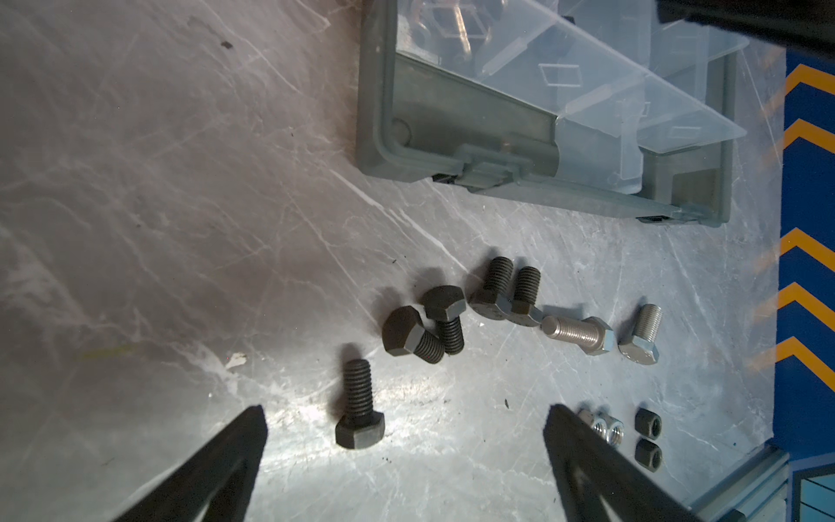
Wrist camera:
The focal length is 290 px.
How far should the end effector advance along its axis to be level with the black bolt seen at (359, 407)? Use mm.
32

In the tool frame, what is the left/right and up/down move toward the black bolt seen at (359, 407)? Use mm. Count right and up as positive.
[-21, -34]

